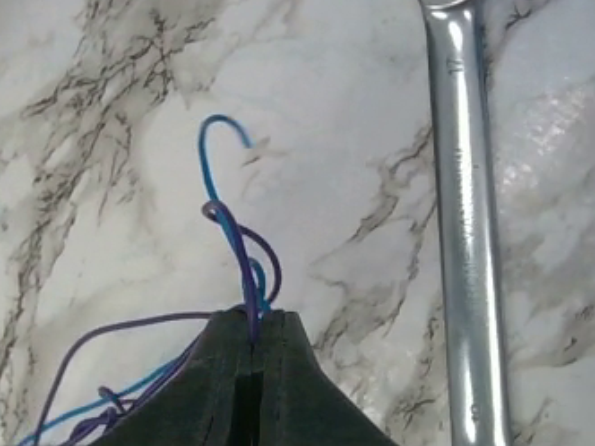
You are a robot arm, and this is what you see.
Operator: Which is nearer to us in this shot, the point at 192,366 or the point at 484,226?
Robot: point at 192,366
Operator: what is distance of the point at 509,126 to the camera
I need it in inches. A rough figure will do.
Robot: 9
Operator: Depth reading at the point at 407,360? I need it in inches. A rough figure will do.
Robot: 9
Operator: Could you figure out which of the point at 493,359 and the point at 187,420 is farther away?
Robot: point at 493,359
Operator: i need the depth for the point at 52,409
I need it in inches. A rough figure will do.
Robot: 11
